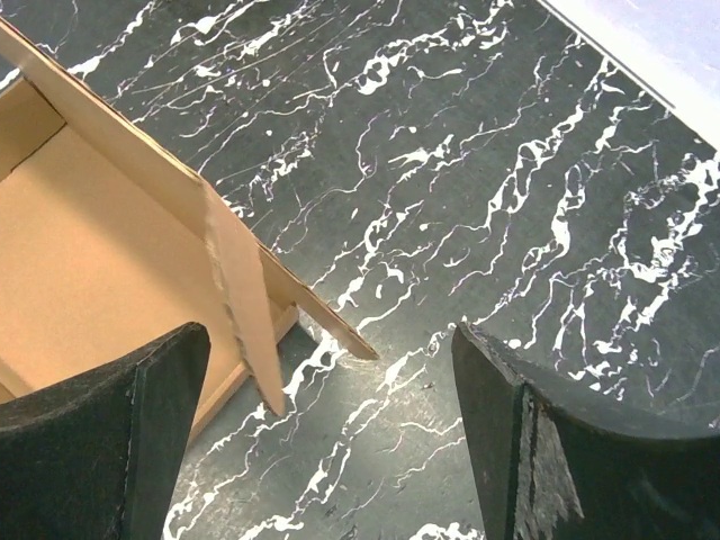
Would you say point column 214, row 57 sits under 300 millimeters away from the camera? Yes or no?
No
Would you say point column 219, row 363 sits under 700 millimeters away from the camera? Yes or no?
Yes
Would you say point column 279, row 196 sits under 800 millimeters away from the camera? Yes or no?
Yes
